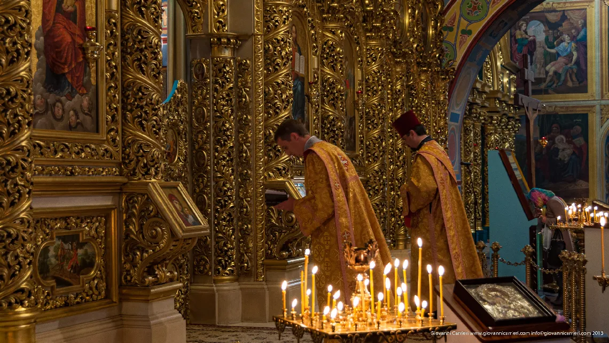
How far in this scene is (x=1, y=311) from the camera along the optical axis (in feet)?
12.8

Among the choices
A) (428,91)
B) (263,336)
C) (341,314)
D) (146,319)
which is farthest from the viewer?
(428,91)

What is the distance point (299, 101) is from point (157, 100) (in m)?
3.26

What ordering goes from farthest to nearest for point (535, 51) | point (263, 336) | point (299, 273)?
point (535, 51) > point (299, 273) > point (263, 336)

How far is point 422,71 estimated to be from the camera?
1292 cm

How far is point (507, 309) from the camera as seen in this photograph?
3.68m

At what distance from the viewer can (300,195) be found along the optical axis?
7500 mm

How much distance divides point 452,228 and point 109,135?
3.12m

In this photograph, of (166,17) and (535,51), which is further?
(535,51)

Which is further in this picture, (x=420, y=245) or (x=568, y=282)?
(x=568, y=282)

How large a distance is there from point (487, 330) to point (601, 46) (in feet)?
83.3

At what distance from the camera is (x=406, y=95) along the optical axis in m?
12.5

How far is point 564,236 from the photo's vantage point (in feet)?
32.7

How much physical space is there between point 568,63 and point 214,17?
22.0 m

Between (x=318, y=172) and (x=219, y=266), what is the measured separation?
2.42 m

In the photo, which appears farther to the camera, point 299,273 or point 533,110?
point 533,110

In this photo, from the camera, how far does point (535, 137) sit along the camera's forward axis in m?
26.8

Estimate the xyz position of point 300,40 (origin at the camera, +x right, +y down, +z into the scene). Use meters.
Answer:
(-0.04, -1.42, 8.60)

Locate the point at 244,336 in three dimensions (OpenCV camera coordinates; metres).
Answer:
(-0.49, 1.35, 6.50)

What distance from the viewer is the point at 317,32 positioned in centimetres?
902

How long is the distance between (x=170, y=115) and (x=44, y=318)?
2790mm

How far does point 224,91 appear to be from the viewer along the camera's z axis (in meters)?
7.38

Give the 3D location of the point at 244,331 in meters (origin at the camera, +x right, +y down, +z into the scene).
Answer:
(-0.51, 1.36, 6.76)
